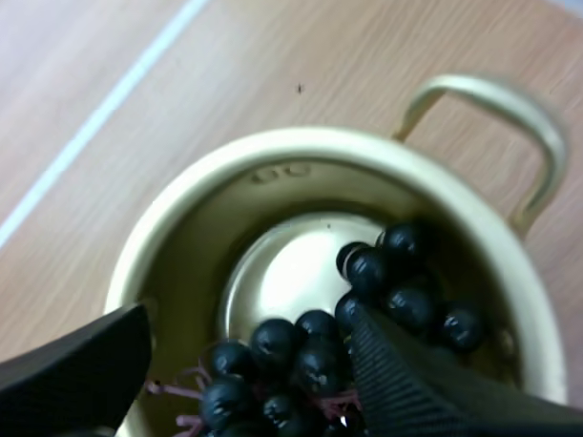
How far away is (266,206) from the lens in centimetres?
18.5

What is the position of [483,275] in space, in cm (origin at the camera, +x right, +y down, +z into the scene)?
(6.3, 1.9, 12.0)

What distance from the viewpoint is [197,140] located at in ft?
0.772

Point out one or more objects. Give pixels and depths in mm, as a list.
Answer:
- pot [176,212]: 153 mm

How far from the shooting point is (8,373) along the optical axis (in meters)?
0.068

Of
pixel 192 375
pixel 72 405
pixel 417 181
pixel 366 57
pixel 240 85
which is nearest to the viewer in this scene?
pixel 72 405

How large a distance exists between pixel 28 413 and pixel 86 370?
17 millimetres

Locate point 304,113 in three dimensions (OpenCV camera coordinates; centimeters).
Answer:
(0.8, -6.2, 21.8)

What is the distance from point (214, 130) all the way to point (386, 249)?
0.142 meters

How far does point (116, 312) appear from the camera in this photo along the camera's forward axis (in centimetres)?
10.2

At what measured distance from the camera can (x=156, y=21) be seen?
0.258 meters

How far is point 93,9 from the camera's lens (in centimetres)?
27.6

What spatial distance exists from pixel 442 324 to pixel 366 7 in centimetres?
18.6

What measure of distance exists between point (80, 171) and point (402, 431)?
26.0 cm

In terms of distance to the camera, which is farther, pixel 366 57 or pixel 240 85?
pixel 240 85

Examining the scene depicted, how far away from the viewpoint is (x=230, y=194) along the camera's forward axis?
0.528 ft

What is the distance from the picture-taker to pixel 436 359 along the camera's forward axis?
0.079 meters

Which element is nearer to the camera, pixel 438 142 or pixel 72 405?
pixel 72 405
